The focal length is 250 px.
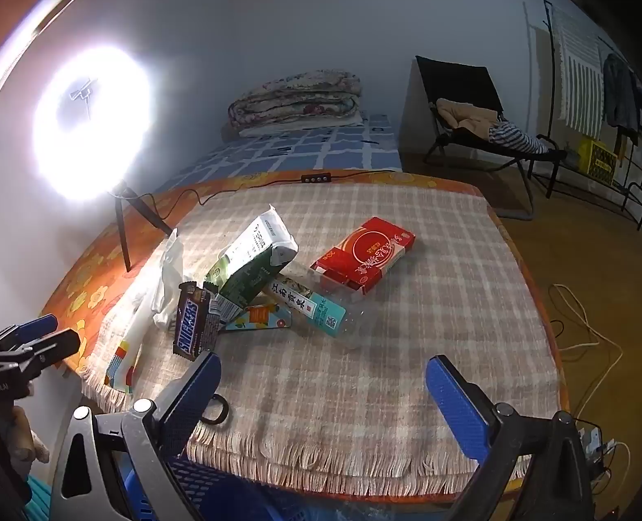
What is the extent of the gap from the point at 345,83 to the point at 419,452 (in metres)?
1.364

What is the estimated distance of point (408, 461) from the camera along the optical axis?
0.510 feet

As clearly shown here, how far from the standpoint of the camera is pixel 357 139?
940 mm

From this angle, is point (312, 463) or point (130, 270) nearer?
point (312, 463)

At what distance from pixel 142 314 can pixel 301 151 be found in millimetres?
807

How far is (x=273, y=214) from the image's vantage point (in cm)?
28.2

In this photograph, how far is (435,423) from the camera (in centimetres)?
17.7

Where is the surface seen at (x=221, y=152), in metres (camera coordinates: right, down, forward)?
(-0.491, -0.547, 1.109)

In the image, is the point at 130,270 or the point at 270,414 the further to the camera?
the point at 130,270

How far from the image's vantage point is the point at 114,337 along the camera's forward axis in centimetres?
28.1

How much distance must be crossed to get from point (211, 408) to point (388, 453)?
178 millimetres

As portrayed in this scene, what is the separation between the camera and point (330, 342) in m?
0.255

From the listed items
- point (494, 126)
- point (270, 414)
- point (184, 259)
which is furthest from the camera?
point (494, 126)

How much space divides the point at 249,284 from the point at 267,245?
47 millimetres

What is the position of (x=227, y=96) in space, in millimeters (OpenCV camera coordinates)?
(-617, -1118, 1346)

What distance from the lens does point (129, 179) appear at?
77.8cm

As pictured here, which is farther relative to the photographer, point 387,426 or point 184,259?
point 184,259

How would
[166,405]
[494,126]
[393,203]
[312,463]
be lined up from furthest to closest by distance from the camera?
[494,126] → [393,203] → [312,463] → [166,405]

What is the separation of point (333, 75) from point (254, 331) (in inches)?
49.50

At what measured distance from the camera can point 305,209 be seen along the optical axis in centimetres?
46.7

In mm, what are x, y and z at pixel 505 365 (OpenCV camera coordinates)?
(203, 110, 203)

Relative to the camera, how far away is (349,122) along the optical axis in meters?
1.205

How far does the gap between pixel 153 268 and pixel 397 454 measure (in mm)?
471
